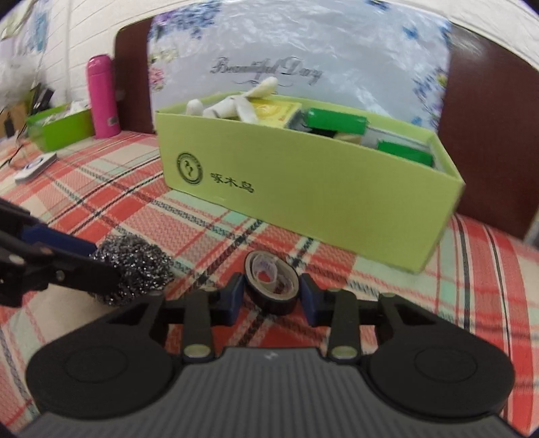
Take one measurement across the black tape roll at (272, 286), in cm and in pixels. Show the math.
Physical size ≈ 3.8 cm
Edge pixels: (270, 252), (274, 314)
Size in pixels = √((274 − 270)² + (314 − 252)²) = 62 px
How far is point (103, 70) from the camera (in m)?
0.371
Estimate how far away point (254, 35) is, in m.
0.278
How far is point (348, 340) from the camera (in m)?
0.063
